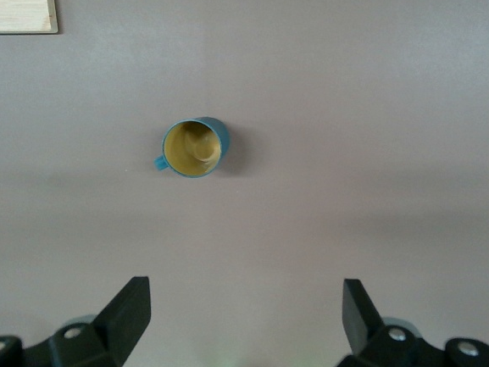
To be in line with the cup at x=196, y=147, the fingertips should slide 4 in left.
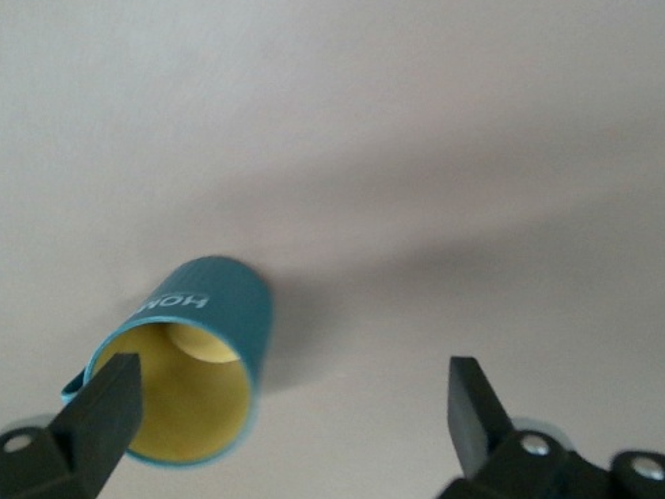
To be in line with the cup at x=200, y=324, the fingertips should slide 2 in left.
